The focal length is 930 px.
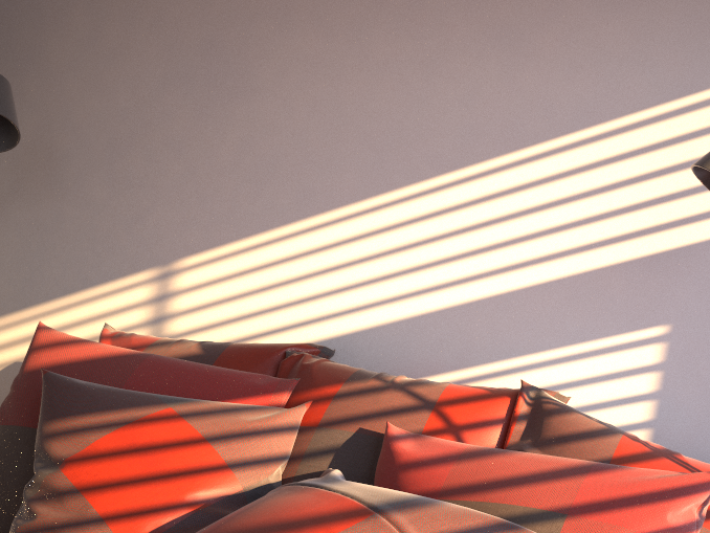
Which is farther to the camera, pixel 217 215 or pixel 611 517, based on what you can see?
pixel 217 215

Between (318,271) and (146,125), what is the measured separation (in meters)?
0.83

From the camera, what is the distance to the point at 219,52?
2.98m

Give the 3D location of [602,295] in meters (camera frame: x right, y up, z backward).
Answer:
(0.62, -0.07, -2.28)

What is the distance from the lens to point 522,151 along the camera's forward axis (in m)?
2.43

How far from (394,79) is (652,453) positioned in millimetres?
1287

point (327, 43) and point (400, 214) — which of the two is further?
point (327, 43)

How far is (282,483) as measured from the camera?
2.12m

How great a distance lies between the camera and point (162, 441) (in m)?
2.00

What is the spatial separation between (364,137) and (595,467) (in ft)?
4.23

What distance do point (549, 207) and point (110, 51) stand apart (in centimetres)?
164

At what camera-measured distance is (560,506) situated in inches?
64.5

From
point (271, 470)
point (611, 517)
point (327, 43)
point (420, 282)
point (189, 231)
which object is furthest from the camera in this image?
point (189, 231)

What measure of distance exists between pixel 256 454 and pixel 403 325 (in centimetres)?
68

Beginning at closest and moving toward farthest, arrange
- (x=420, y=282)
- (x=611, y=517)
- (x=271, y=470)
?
(x=611, y=517) < (x=271, y=470) < (x=420, y=282)

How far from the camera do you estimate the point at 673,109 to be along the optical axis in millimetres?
2247

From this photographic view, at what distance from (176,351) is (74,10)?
1384 mm

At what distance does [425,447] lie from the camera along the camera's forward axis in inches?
76.1

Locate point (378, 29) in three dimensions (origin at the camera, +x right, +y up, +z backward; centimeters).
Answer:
(7, 66, -270)

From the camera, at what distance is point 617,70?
2.33 meters

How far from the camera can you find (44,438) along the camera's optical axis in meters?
2.04

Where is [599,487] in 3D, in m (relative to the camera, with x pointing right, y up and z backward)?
(0.45, -0.41, -1.66)

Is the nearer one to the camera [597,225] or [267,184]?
[597,225]
